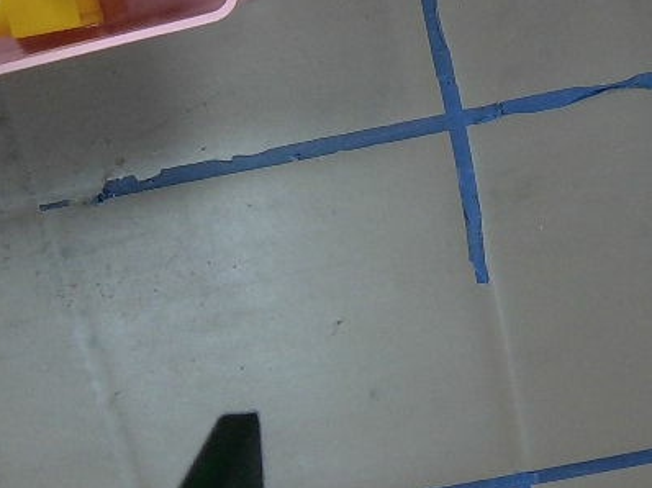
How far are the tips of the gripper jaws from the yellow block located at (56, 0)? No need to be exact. 0.34 m.
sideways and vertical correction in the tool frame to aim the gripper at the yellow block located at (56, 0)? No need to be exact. Left by 0.21 m; up by 0.11 m.
